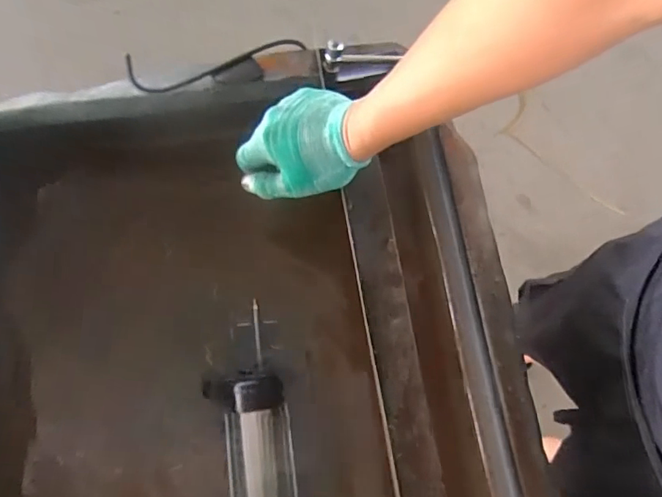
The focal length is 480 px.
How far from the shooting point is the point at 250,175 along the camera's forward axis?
0.49 meters

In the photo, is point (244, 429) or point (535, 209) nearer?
point (244, 429)

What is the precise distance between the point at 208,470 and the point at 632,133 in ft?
3.30

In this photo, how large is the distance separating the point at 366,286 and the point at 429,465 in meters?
0.18

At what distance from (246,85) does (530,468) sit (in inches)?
19.35

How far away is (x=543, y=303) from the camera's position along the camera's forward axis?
2.238ft

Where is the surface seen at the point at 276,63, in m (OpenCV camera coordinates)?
(-0.062, -0.214, 0.559)

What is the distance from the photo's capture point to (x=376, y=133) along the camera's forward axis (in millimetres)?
410

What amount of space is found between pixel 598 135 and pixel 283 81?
2.497ft

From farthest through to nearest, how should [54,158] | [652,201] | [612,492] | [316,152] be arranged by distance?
[652,201]
[54,158]
[612,492]
[316,152]

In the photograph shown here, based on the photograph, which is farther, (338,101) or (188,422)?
(188,422)

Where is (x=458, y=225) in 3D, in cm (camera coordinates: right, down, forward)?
(13.7, -2.5, 51.8)

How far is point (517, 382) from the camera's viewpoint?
1.559 feet

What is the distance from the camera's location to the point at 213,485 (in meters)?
0.62

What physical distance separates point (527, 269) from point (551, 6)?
1094 millimetres

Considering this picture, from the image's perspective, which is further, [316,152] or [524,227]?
[524,227]

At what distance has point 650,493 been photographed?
0.46 metres

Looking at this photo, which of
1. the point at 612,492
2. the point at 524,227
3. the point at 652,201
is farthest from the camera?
the point at 524,227

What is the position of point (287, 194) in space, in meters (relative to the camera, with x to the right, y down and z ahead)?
(-0.042, -0.053, 0.472)

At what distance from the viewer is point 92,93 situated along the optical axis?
0.54m

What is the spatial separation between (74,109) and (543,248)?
1158 mm

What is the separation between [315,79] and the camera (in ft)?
1.85

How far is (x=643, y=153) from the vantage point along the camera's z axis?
1030 millimetres
